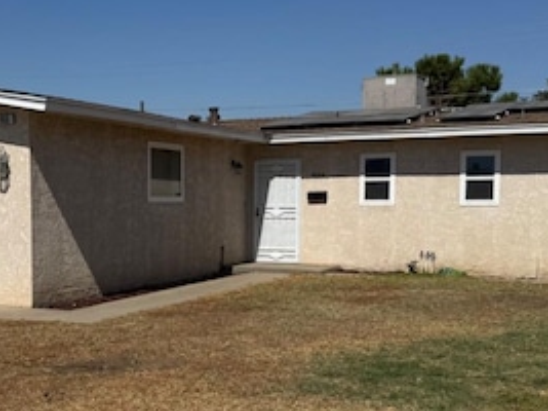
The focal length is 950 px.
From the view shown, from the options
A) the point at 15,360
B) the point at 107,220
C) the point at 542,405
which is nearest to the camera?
the point at 542,405

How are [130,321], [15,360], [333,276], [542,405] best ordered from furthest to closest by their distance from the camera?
[333,276], [130,321], [15,360], [542,405]

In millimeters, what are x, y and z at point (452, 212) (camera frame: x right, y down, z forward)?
(3585, 164, 19602)

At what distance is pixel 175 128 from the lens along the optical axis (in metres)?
16.9

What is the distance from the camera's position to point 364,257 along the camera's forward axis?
2025cm

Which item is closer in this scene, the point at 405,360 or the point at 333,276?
the point at 405,360

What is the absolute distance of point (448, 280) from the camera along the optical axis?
18325 mm

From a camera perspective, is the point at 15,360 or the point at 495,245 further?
the point at 495,245

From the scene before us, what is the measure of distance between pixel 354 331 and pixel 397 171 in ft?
29.4

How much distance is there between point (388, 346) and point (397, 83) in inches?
811

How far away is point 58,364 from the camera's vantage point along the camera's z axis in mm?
9172

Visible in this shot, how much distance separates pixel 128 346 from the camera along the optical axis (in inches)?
406

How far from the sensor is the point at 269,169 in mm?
21182

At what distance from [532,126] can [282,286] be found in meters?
5.66

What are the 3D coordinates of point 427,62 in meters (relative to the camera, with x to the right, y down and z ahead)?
(9.20, -8.56, 58.90)

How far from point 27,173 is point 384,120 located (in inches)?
477

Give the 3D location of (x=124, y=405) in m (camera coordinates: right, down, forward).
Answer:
(-1.19, 1.59, 7.39)

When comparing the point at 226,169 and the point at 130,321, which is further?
the point at 226,169

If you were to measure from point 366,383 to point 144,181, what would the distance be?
8.94 m

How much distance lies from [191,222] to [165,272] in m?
1.45

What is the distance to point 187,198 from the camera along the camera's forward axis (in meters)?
18.1

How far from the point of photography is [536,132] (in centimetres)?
1845

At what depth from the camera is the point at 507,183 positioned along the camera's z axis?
63.2 feet
